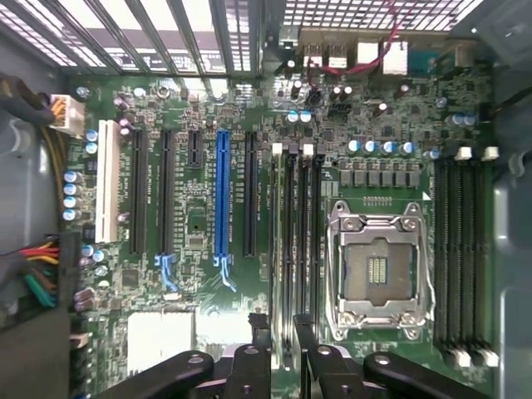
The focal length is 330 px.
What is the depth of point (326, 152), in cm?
25.0
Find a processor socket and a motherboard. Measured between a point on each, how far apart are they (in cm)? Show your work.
Processor socket: pixel (377, 280), depth ≈ 24.5 cm
Motherboard: pixel (283, 197), depth ≈ 24.6 cm
Gap in the image plane ≈ 9.4 cm
Depth gap = 24.6 − 24.5 = 0.1 cm
Distance = √(gap in the image plane² + depth gap²) = √(9.4² + 0.1²) = 9.4 cm
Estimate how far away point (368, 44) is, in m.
0.223
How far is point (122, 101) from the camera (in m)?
0.236
